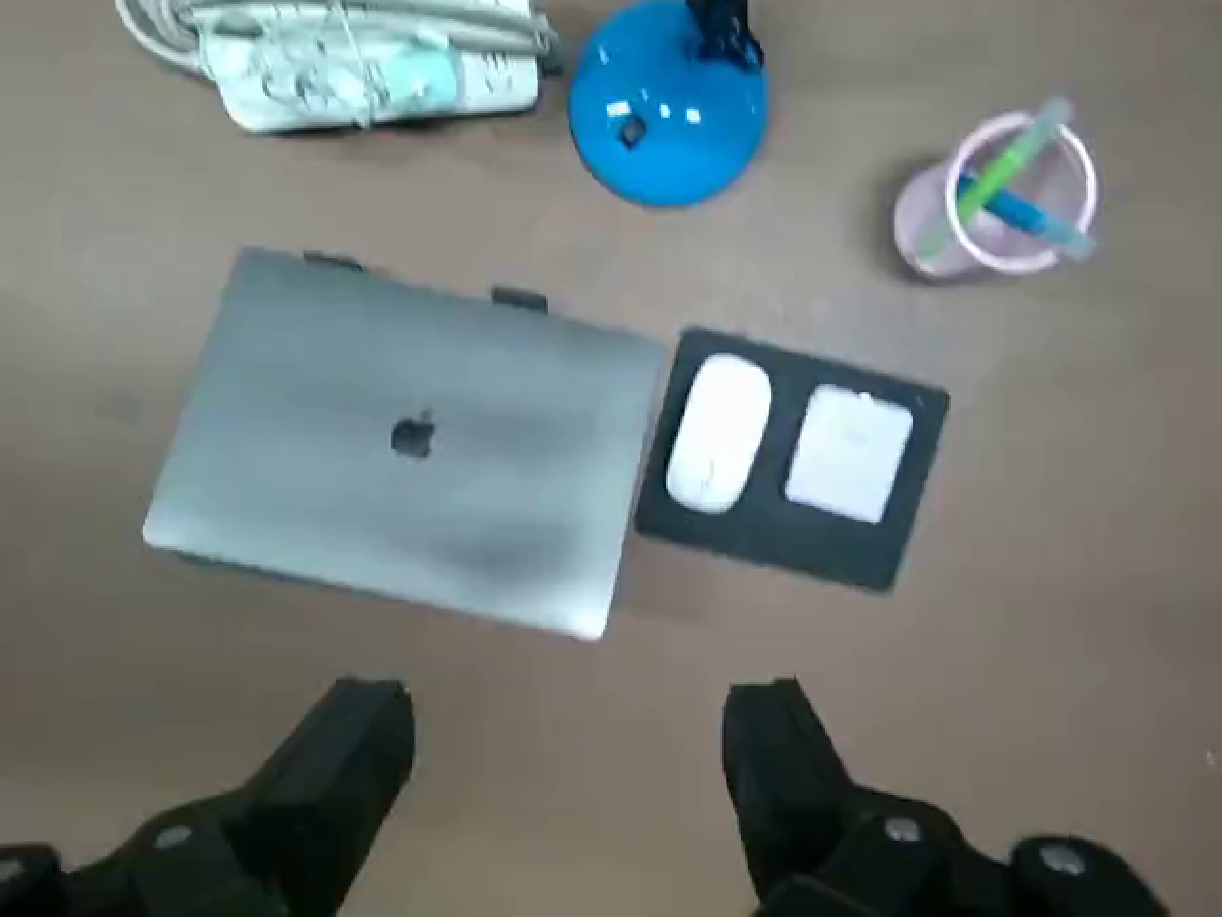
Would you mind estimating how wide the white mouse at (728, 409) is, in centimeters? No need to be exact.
6 centimeters or so.
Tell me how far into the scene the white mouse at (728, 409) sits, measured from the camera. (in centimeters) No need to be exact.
53 centimeters from the camera.
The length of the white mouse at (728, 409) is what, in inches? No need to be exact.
Roughly 5 inches.
